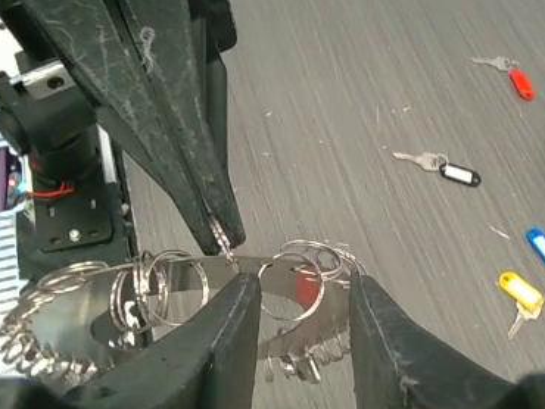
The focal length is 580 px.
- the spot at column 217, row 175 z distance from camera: 0.174 m.
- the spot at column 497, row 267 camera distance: 0.588 m.
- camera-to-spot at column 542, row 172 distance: 0.653 m.
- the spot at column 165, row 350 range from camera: 0.094 m.
